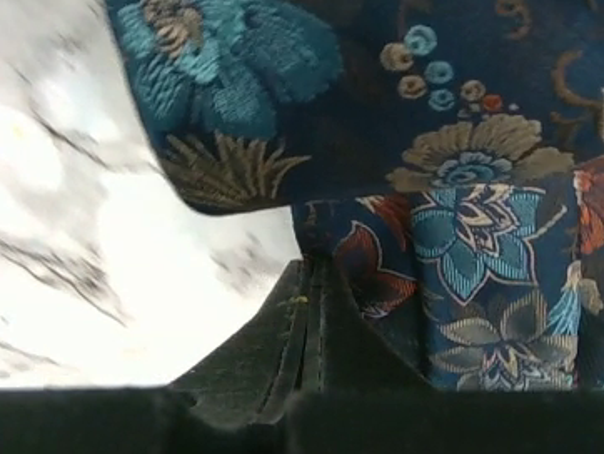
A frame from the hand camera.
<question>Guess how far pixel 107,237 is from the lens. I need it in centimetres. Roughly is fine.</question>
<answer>16 cm</answer>
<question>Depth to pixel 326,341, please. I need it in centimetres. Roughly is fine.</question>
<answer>10 cm</answer>
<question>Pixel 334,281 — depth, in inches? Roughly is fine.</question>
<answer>5 in</answer>
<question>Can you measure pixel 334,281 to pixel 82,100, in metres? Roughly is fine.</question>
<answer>0.07 m</answer>
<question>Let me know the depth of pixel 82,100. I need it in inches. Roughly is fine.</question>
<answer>6 in</answer>
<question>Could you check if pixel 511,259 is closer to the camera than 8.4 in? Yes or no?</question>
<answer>yes</answer>
